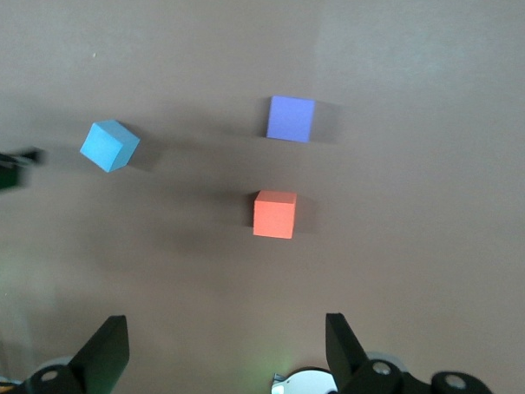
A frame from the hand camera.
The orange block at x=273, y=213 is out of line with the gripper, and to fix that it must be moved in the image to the left.
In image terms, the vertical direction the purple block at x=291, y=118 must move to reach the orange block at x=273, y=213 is down.
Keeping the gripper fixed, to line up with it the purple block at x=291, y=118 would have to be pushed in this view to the left.
